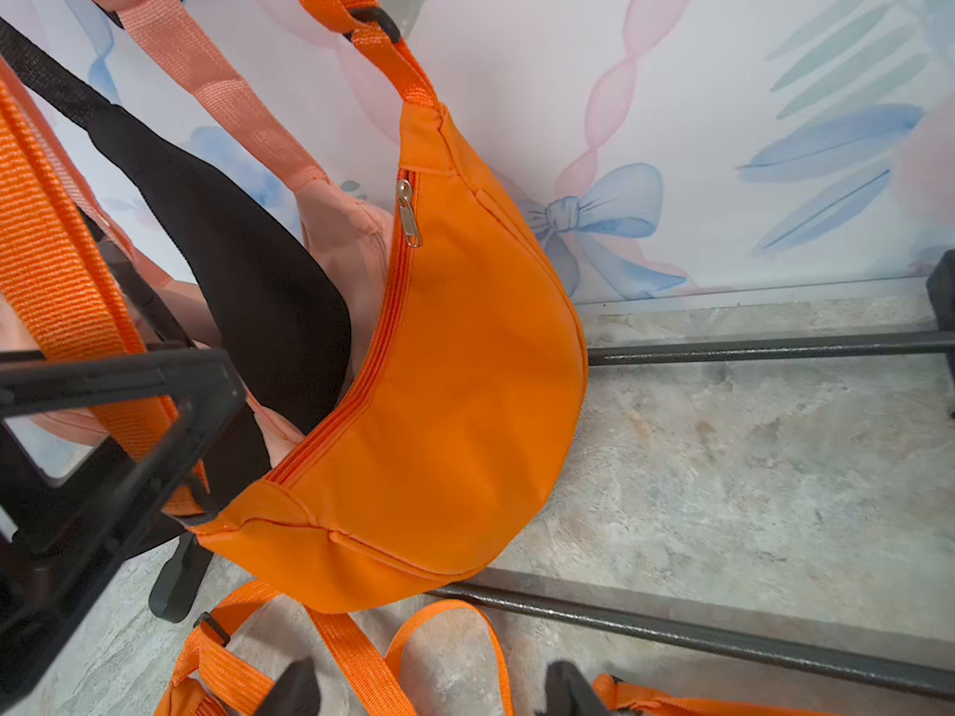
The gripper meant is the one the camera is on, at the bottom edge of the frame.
Which of the pink strap near column 163, row 20 and the orange bag near column 408, row 488 is closer to the fingertips? -> orange bag
Estimate how much forward motion is left before the fingertips draw level with the black buckle near column 370, row 14. In centimeters, please. -> 18.2
Shift needed to aim at the black buckle near column 370, row 14, excluding any forward motion (centimeters)? Positive means right and down. -> [-3.0, -13.6]
